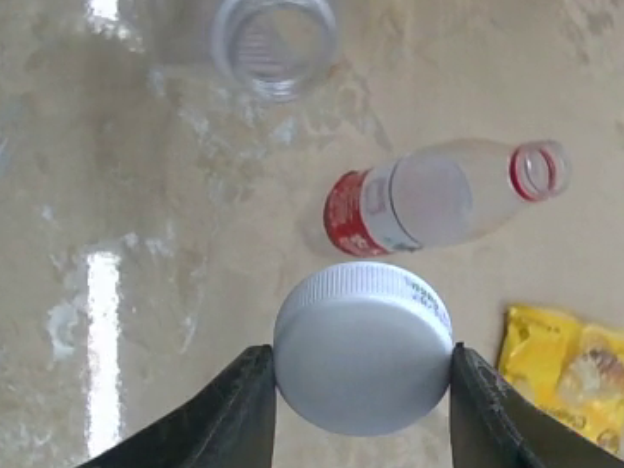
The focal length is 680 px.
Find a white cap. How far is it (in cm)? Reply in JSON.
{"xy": [361, 331], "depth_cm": 13.5}
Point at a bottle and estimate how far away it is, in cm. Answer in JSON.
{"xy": [442, 195], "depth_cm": 37.9}
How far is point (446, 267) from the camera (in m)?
0.596
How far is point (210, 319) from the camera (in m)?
0.478
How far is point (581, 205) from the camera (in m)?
0.700
